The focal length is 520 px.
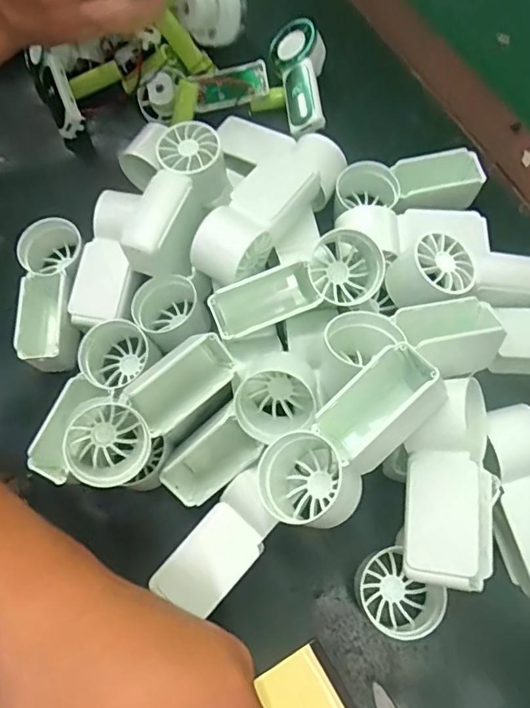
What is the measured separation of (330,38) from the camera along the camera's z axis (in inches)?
21.69

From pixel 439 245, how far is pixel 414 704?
0.235m

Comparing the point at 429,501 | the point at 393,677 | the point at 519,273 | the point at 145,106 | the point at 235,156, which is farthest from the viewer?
the point at 145,106

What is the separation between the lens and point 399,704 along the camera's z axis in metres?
0.258

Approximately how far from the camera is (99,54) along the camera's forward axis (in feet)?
1.305

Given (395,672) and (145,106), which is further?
(145,106)

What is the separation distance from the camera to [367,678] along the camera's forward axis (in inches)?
10.35

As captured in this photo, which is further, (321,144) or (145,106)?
(145,106)

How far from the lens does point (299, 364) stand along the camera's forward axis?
11.14 inches

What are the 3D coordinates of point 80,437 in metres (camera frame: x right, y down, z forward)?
(-0.095, 0.043, 0.268)

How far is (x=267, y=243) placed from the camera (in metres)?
0.297

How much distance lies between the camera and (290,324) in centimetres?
29.2

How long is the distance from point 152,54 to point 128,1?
9.2 centimetres

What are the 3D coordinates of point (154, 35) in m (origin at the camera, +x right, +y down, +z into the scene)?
(-0.077, -0.220, 0.361)

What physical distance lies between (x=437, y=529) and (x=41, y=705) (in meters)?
0.162

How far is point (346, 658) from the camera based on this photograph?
0.266 metres

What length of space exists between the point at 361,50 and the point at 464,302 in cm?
41.7

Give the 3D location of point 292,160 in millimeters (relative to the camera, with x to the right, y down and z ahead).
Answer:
(18, -126, 339)

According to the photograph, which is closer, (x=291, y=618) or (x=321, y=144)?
(x=291, y=618)

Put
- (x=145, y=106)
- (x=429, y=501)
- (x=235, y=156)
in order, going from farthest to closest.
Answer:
(x=145, y=106) > (x=235, y=156) > (x=429, y=501)

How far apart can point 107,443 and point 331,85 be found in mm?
496

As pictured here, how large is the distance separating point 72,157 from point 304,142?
0.179 meters

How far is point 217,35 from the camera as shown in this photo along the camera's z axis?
0.316 metres
